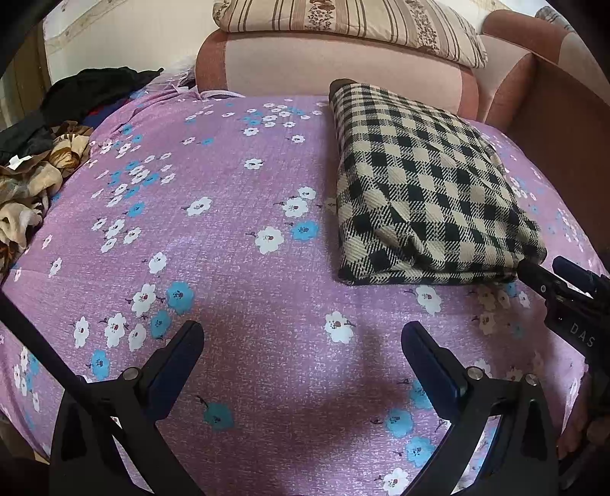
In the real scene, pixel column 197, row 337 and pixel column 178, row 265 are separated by 8 cm, point to point.
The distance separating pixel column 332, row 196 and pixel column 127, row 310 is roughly 21 cm.
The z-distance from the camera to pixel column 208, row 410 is 10 cm.
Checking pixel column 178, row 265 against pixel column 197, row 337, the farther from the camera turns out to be pixel column 178, row 265.
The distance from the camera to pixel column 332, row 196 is 22 cm.
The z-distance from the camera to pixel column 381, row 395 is 11 cm.
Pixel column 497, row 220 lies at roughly 15 cm from the camera.
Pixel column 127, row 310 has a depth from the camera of 14 cm.
